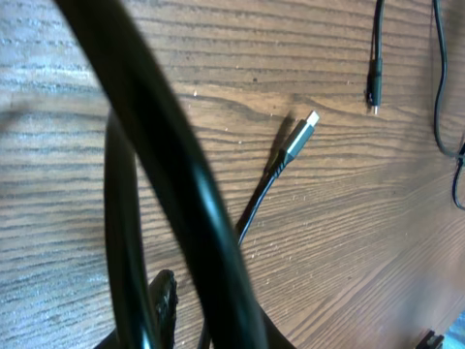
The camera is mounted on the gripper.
- forward gap from the gripper tips along the gripper's pointing direction to the flat silver plug @ <297, 141>: 10.8cm
- L/R of the flat silver plug @ <297, 141> w.r.t. gripper: right
